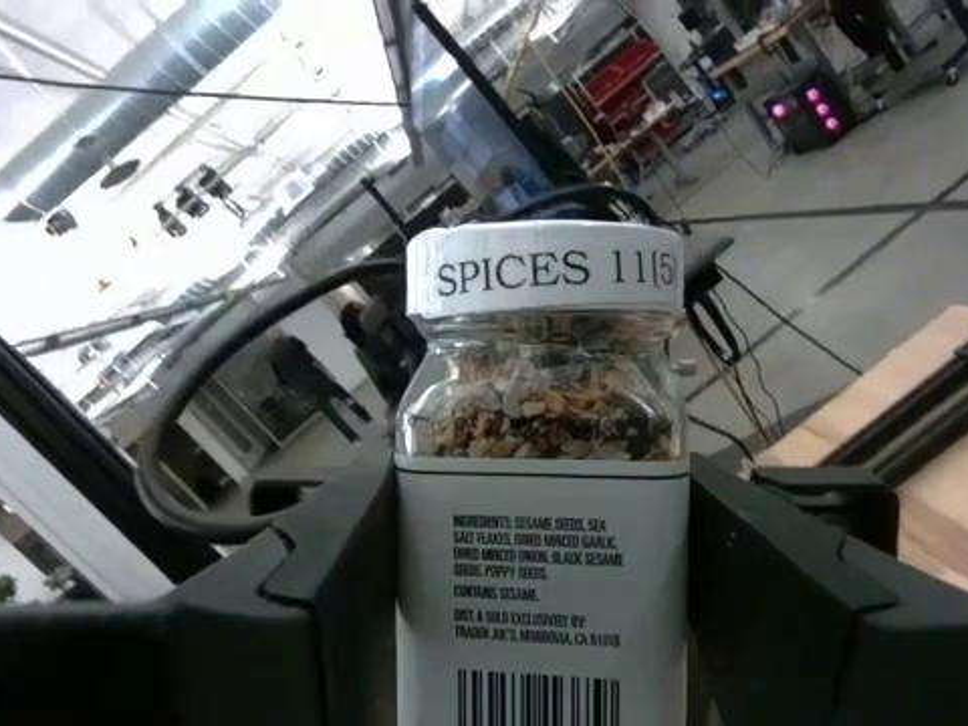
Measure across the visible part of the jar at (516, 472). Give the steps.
Physical size: about 4.1 cm
Edges: (394, 472), (690, 472)
Size in pixels = 690 - 394 = 296 px
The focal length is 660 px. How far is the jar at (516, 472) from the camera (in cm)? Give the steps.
Depth = focal length * physical size / size in pixels = 660 * 4.1 / 296 = 9.1 cm
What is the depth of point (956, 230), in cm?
262.3
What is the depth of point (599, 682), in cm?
8.7
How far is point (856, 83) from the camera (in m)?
4.295
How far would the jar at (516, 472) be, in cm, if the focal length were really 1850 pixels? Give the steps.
Depth = focal length * physical size / size in pixels = 1850 * 4.1 / 296 = 25.6 cm
